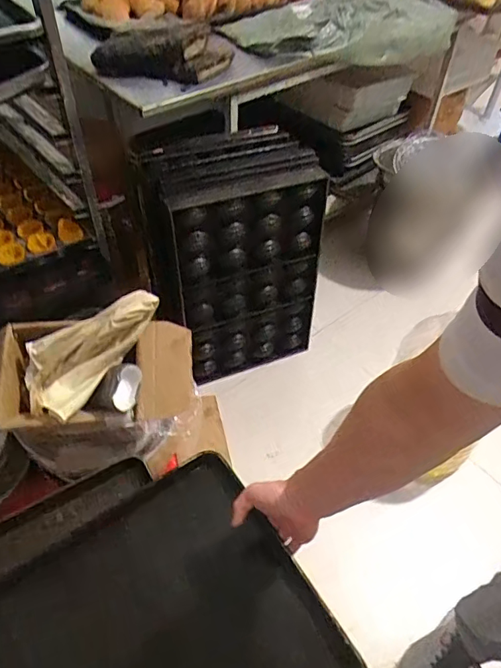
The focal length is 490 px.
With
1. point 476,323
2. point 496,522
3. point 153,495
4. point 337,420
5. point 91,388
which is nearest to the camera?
point 476,323

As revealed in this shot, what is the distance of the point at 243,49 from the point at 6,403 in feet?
3.556

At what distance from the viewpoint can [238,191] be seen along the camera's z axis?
1.138 meters

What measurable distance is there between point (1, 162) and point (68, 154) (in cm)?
22.6

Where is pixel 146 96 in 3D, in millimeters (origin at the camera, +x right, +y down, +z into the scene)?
(-243, -557, 1159)

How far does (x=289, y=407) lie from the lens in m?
1.653

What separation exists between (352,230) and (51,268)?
1.122 m

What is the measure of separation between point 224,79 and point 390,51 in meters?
0.620

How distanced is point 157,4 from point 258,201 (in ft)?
2.795

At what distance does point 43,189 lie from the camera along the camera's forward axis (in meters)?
1.409

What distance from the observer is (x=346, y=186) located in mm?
1884

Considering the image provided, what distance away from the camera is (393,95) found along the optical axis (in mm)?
1865

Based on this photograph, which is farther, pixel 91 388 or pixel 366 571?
pixel 366 571

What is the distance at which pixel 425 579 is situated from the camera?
120.9 cm

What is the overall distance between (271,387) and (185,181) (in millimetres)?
730

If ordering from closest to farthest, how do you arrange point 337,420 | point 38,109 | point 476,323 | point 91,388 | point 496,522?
1. point 476,323
2. point 91,388
3. point 38,109
4. point 496,522
5. point 337,420

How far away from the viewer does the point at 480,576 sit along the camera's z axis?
1213 mm

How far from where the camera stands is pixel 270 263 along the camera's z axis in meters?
1.319

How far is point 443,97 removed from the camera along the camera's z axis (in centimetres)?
190.9

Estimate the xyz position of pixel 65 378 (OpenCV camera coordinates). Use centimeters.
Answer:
(-32.7, 7.8, 87.2)

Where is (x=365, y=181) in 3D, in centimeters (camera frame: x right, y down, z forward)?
(44.7, -59.4, 192.1)

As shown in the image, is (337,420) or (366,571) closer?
(366,571)
